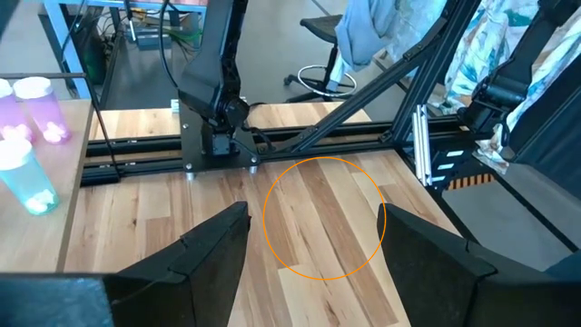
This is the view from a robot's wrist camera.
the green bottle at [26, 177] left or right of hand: left
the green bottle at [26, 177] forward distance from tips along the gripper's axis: 10.4 cm
